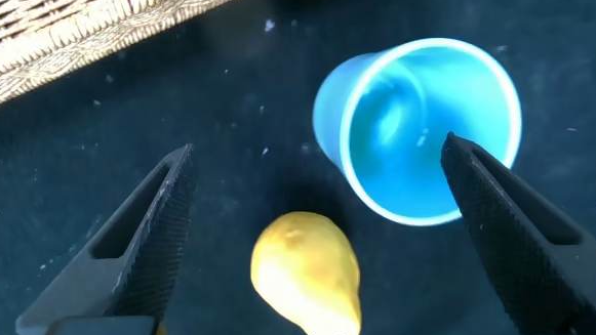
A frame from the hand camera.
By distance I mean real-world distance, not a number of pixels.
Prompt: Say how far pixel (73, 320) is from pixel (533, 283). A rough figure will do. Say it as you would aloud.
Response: ninety-seven millimetres

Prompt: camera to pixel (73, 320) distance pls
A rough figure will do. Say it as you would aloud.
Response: sixty-one millimetres

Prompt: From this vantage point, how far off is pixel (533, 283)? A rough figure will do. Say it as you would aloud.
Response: seventy-six millimetres

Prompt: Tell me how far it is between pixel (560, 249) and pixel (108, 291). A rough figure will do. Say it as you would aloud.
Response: ninety-eight millimetres

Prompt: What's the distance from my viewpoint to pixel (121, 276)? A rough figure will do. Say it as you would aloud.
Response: seventy-three millimetres

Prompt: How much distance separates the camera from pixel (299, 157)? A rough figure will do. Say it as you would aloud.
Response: two hundred thirty millimetres

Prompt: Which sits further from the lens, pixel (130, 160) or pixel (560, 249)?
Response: pixel (130, 160)

